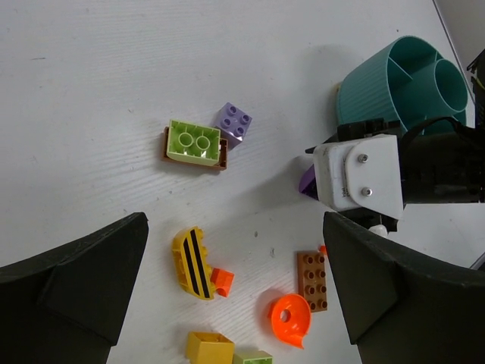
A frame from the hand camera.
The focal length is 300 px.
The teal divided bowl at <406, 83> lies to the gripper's right.
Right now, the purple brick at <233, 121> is 17 cm from the gripper tips.
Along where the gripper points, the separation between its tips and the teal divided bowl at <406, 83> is 22 cm.
